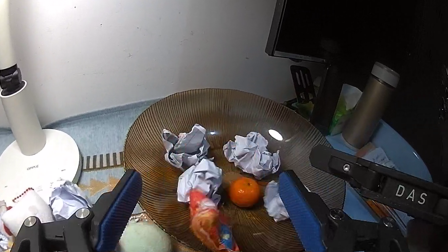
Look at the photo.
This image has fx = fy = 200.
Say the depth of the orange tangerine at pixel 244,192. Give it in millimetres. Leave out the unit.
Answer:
226
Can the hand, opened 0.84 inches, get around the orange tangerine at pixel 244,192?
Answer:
no
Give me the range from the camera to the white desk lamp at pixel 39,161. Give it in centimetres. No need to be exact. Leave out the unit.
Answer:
21
